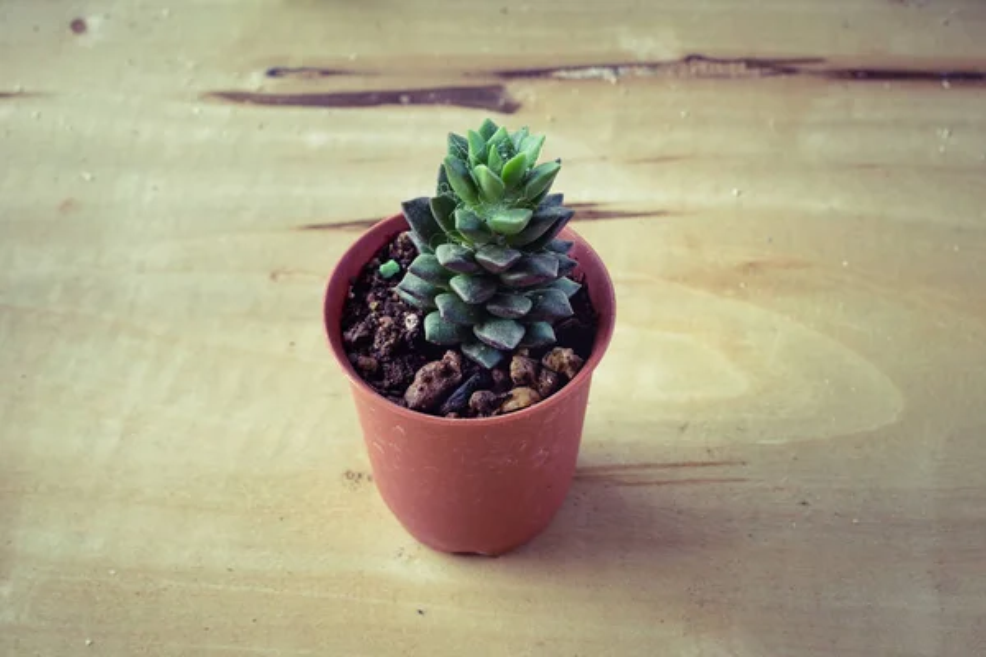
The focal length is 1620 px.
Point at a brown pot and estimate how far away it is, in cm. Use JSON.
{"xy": [482, 452], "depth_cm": 31.1}
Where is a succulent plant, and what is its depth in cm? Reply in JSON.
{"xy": [492, 247], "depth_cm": 30.1}
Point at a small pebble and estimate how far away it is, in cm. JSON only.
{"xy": [434, 381], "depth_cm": 31.0}
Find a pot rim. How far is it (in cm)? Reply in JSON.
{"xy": [493, 421], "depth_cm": 30.2}
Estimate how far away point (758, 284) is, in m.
0.385
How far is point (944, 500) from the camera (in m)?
0.348
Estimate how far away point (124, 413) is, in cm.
36.3
